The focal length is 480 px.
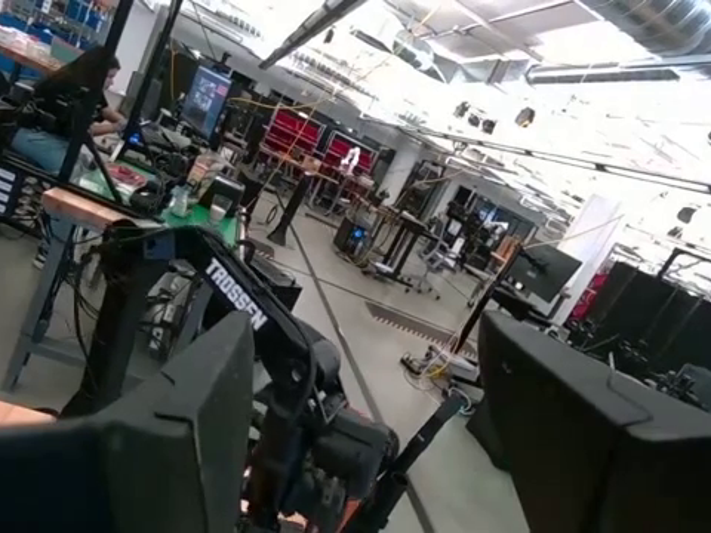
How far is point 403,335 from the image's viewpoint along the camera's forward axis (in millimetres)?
5082

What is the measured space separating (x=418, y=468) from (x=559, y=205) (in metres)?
3.391

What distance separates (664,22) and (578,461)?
3.363 m

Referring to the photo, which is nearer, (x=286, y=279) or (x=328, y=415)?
(x=328, y=415)

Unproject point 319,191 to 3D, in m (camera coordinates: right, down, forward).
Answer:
(-0.462, -0.929, 5.939)

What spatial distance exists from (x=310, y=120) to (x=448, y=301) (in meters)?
2.653

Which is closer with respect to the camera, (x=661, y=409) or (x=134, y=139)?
(x=661, y=409)

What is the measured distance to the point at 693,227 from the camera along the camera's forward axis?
4.140 meters

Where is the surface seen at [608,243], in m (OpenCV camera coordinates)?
(2.324, -0.214, 4.594)

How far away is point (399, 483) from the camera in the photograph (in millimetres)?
1707

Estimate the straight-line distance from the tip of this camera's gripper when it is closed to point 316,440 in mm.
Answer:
413

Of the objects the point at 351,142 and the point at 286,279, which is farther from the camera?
the point at 351,142

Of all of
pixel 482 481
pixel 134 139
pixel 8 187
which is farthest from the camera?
pixel 482 481

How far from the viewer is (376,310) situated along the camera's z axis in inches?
211.53

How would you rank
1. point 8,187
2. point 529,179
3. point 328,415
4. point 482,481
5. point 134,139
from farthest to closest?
point 529,179 → point 482,481 → point 134,139 → point 8,187 → point 328,415

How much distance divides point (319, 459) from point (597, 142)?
5199 mm

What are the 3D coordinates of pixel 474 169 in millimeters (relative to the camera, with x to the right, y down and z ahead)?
(1322, -1090, 5479)

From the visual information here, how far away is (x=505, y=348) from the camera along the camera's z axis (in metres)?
0.087

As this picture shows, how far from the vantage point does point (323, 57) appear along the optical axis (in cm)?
543.5

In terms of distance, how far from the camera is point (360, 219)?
583.1cm

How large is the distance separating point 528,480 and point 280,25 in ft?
18.582

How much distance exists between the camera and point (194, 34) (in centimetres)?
512.1

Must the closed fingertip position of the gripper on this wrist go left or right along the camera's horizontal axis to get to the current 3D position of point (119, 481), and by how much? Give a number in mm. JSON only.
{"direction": "left", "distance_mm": 26}

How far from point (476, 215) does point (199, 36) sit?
143.38 inches

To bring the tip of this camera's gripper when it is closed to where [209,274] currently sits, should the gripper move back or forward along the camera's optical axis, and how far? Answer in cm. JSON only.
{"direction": "forward", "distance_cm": 40.5}

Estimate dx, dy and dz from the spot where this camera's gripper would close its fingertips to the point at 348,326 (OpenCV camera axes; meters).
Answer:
(-0.076, 0.546, 4.437)

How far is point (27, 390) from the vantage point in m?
1.920
